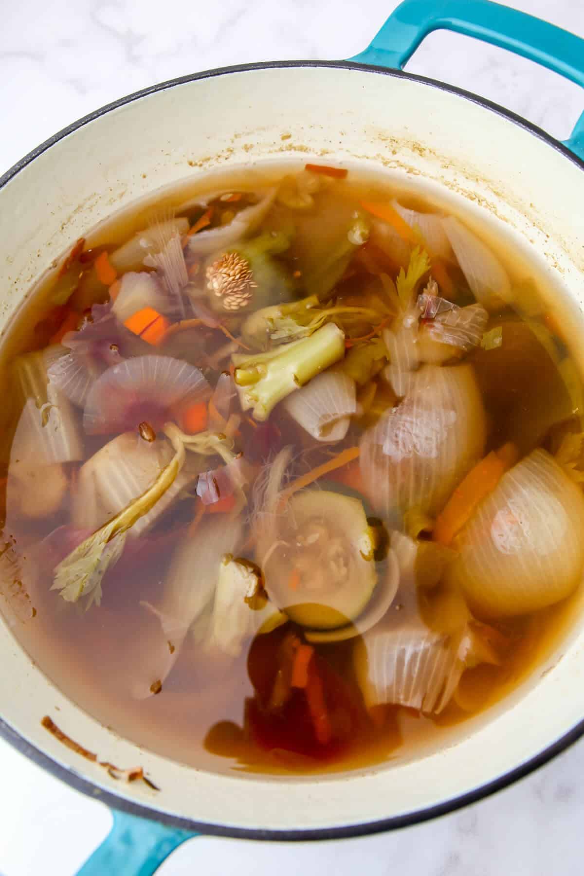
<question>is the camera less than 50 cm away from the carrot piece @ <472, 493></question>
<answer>yes</answer>
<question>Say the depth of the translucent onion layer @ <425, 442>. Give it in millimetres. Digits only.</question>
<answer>347</answer>
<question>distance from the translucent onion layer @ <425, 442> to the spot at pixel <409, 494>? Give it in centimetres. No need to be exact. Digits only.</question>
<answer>2</answer>
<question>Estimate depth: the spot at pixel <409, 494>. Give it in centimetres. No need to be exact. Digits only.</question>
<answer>35</answer>
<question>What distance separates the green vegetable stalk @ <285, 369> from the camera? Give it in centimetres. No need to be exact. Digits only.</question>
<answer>36</answer>
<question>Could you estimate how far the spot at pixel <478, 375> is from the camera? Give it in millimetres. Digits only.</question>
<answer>370</answer>
